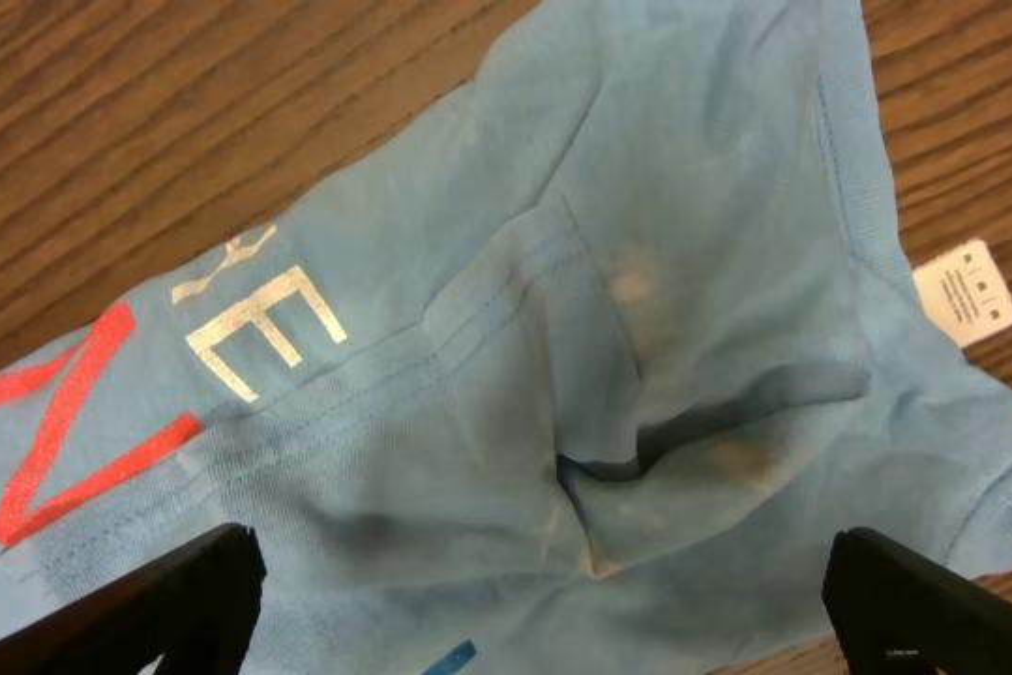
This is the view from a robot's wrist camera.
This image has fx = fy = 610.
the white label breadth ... 0.022 m
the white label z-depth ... 0.170 m
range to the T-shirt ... 0.156 m
